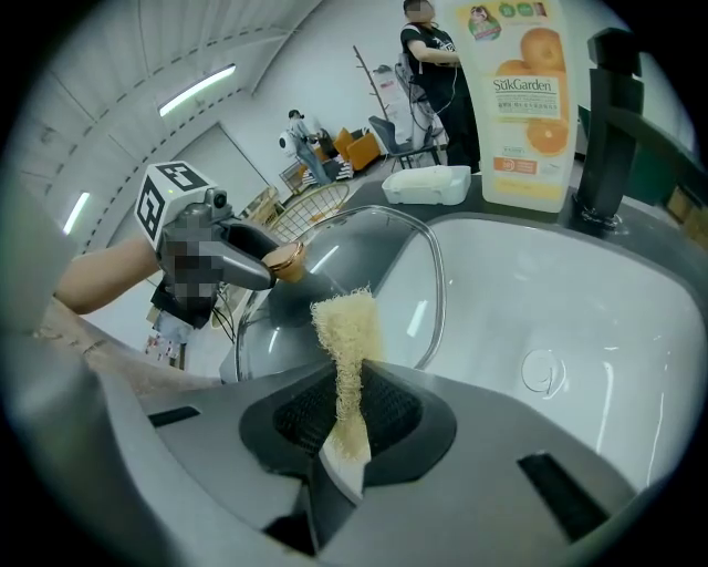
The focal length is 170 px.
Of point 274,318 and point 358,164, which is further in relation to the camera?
point 358,164

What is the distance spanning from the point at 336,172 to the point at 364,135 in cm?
81.2

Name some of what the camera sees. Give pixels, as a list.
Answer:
- dish soap bottle (526, 101)

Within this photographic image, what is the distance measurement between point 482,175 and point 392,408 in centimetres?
23.6

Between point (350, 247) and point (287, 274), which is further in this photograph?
point (350, 247)

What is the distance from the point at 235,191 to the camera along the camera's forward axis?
319.9 cm

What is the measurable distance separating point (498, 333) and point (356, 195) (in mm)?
336

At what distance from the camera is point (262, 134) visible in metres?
2.94

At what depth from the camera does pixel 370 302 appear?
11.0 centimetres

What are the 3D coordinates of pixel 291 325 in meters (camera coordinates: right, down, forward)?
(-0.078, 0.058, 0.202)

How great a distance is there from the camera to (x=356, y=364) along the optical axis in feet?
0.32

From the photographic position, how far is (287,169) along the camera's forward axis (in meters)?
3.64

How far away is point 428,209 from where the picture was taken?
0.21 metres

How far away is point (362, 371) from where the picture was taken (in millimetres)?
98

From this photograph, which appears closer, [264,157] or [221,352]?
[221,352]

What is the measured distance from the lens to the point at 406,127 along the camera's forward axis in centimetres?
174.5

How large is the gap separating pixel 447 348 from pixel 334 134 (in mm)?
3875

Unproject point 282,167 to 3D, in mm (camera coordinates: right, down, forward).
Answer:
(-1784, -2850, 3618)
